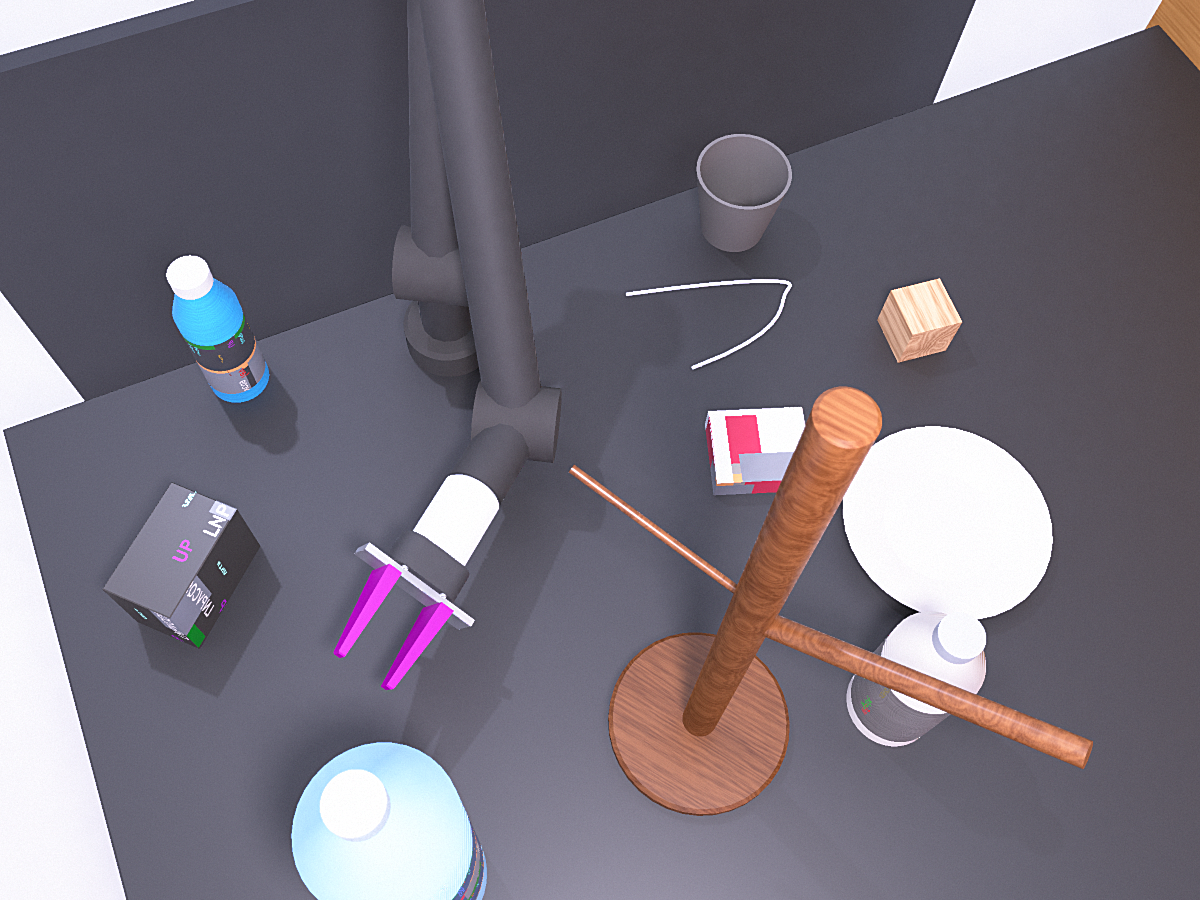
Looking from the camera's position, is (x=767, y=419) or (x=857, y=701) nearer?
(x=857, y=701)

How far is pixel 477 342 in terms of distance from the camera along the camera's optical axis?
848mm

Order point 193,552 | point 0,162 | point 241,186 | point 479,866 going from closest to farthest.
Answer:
1. point 479,866
2. point 193,552
3. point 0,162
4. point 241,186

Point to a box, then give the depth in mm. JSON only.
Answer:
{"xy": [183, 565], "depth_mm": 815}

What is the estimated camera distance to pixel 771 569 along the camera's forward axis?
525 mm

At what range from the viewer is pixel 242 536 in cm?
86.4

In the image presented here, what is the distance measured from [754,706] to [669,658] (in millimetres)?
72

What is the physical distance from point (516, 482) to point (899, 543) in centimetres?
31.4

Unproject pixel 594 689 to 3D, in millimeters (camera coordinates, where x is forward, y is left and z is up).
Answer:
(863, 4, -181)

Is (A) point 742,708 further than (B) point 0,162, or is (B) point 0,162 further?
(B) point 0,162

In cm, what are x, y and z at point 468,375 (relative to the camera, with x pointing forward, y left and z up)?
(97.9, 11.3, 6.4)

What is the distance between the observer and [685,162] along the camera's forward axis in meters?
1.502

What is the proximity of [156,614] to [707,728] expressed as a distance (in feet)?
1.307

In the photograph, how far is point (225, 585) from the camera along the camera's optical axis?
86.7 cm

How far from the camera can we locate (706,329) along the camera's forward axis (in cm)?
100.8

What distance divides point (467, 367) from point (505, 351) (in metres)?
0.135

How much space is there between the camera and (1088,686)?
877 millimetres

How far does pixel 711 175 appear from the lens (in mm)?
1029
